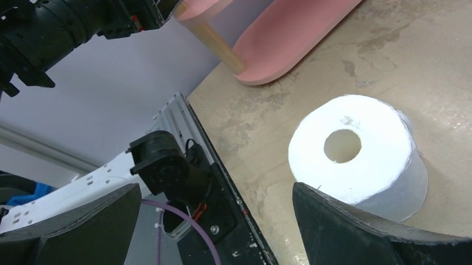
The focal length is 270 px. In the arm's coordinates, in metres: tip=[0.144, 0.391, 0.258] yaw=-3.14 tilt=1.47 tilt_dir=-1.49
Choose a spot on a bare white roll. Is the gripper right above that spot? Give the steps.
Bare white roll: pixel (353, 155)
Where the gripper would land: (359, 264)
Offset right in the image ≈ 0.048 m (measured in the arm's xy plane; from this camera angle, the point appears left of the landing spot)
Offset up in the image ≈ 0.073 m
Image right, in the arm's axes = (cos(yaw), sin(yaw)) = (cos(-3.14), sin(-3.14)) = (-1.000, -0.002)
Image up, in the arm's axes = (-sin(yaw), cos(yaw)) = (0.002, -1.000)
Move = offset right · image right + offset up · image up = 0.048 · (-1.000, -0.002) + 0.073 · (0.002, -1.000) = (-0.048, -0.073) m
Goal = tip + move = (0.144, 0.391) + (-0.048, -0.073) = (0.096, 0.318) m
Distance to move = √((-0.048)² + (-0.073)²) = 0.087 m
Lined up (within 0.02 m)? 0.087 ≥ 0.02, so no
